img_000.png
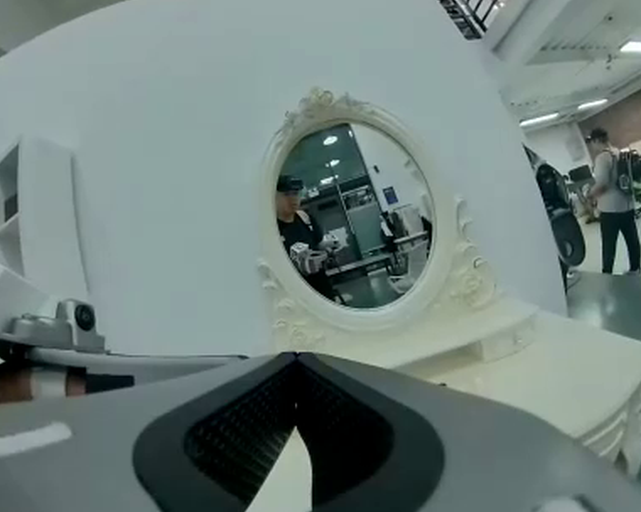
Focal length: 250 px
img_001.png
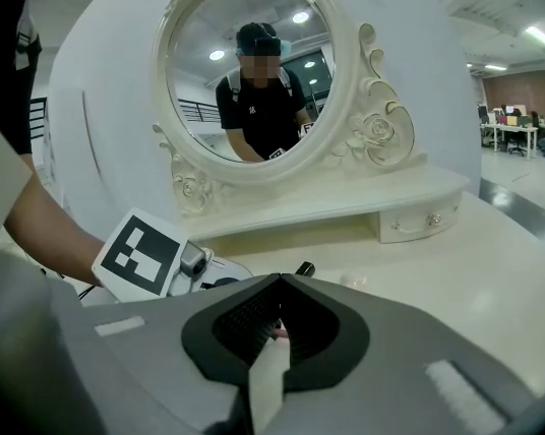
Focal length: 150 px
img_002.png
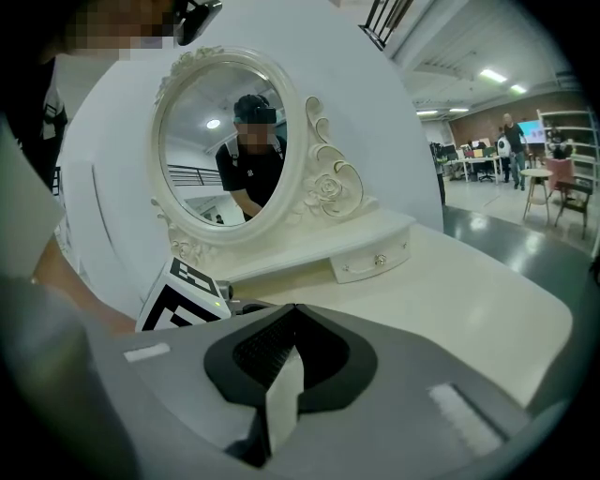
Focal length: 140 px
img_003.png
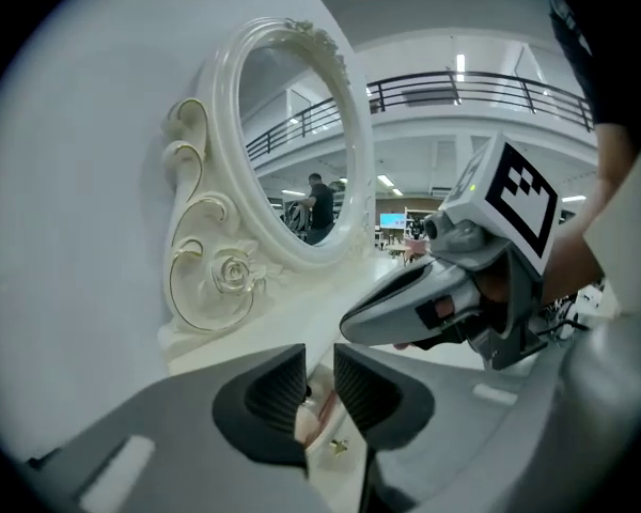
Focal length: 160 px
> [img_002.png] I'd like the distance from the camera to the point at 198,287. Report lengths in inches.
4.2 in
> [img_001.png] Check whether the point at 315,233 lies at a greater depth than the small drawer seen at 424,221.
yes
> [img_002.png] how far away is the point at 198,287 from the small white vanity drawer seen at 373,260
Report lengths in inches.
10.6 in
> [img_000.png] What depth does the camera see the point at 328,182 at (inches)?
28.1 in
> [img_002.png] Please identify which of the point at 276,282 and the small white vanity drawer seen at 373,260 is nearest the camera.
the small white vanity drawer seen at 373,260
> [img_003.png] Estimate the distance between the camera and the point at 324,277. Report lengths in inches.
16.5 in
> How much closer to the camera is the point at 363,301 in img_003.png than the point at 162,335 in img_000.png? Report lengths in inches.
24.8 in
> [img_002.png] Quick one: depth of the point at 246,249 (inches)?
15.8 in
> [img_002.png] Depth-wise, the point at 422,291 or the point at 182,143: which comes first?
the point at 422,291
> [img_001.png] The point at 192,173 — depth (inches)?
16.0 in
